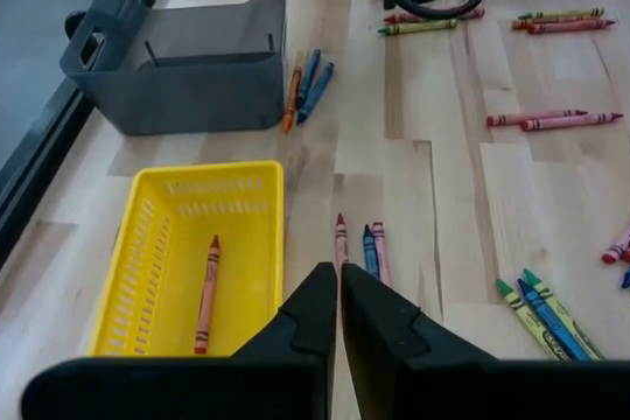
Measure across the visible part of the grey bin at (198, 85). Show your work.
Real size ≈ 19.2 cm
Opposite edges: (62, 68), (282, 66)
Size in pixels = √((282 - 62)² + (68 - 66)²) = 220 px
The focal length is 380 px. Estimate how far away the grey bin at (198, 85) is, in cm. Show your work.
Depth = focal length · real size / size in pixels = 380 · 19.2 / 220 = 33.2 cm
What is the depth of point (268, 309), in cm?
27.8
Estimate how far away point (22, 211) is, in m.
0.335
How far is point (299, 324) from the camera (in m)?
0.068
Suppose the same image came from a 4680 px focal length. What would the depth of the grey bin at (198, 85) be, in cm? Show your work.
Depth = focal length · real size / size in pixels = 4680 · 19.2 / 220 = 408.4 cm
